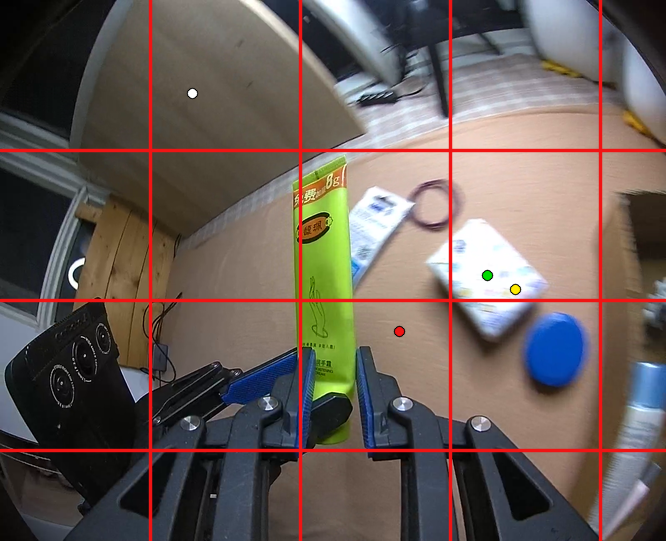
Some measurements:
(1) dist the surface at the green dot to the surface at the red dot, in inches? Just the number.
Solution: 3
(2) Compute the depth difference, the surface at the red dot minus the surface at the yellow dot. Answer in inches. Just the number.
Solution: 3
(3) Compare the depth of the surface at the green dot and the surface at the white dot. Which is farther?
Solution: surface at the white dot
